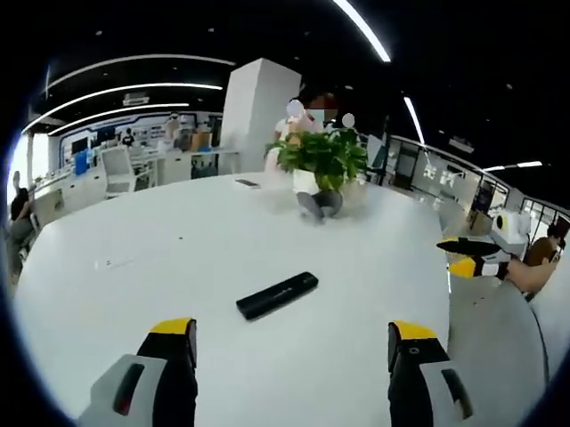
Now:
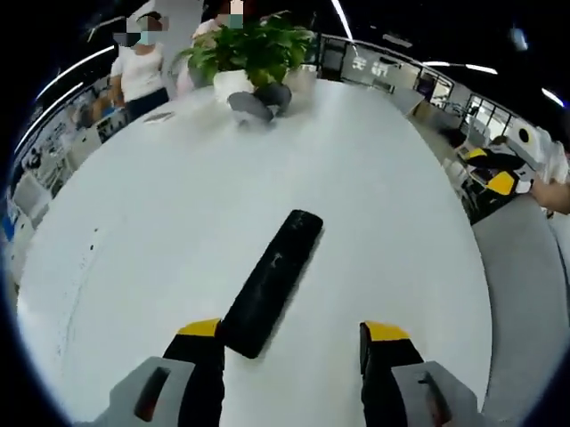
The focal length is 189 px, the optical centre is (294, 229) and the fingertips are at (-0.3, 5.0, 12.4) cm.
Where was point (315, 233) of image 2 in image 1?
[311, 287]
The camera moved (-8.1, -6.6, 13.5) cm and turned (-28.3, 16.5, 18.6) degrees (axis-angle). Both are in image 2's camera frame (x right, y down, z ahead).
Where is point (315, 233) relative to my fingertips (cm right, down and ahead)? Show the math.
Match in image 1: (311, 287)
Lens distortion: small
Corrected for the turn = (311, 287) rotated by (28.3, -16.5, -18.6) degrees = (258, 193)
Disparity in x = 258 - 315 = -57 px
Pixels from centre = 258 - 294 = -36 px
Depth = (focal length × move right - pixels from centre × move ahead) / disparity = (189 × (-8.1) - (-36) × 13.5) / (-57) = (-1530.9 - (-486)) / (-57) = -1044.9 / (-57) = 18.3 cm
Right of the camera = (x - centre x) × depth / focal length = (315 - 294) × 18.3 / 189 = 2.0 cm
Down from the camera = (y - centre y) × depth / focal length = (233 - 229) × 18.3 / 189 = 0.4 cm
From the fingertips = (right, down, depth) - fingertips = (2.0, 0.4, 18.3) - (-0.3, 5.0, 12.4) = (2.3, -4.6, 5.9) cm
Between the fingers? no
